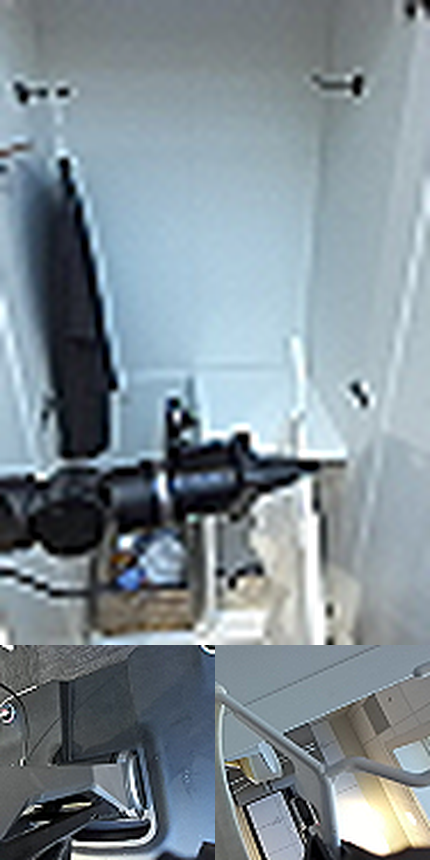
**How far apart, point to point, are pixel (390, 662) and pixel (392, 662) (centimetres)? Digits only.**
0.5

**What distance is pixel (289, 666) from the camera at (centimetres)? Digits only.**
50.5

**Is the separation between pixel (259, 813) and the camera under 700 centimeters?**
yes

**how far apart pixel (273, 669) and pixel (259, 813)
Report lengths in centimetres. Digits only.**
307.6

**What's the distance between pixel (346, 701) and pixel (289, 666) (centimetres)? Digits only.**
16.5

